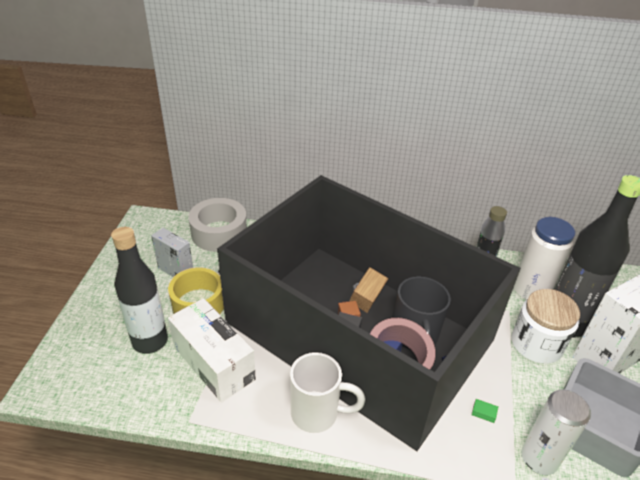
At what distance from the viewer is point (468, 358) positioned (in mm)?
807

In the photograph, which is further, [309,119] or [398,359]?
[309,119]

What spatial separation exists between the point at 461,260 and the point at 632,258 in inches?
29.96

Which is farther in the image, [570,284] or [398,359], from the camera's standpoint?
[570,284]

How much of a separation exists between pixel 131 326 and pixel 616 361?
747mm

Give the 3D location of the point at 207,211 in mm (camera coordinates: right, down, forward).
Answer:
(-229, -58, 1144)

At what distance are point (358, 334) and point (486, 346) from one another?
0.28m

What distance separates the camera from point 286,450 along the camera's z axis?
79.4 centimetres

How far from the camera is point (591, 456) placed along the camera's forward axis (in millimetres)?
794

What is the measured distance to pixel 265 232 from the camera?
92.8cm

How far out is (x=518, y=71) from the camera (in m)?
1.15

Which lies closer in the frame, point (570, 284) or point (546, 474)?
point (546, 474)

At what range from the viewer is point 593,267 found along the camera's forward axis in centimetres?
86.6

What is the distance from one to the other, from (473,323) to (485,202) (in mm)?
673

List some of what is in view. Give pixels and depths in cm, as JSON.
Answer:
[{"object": "block", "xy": [368, 289], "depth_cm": 96.6}, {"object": "jar", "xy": [545, 326], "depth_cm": 87.2}]

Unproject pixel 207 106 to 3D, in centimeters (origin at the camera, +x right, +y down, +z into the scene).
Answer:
(-26.2, -31.1, 130.8)

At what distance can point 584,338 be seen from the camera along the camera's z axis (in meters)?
0.90

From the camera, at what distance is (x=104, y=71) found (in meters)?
3.63
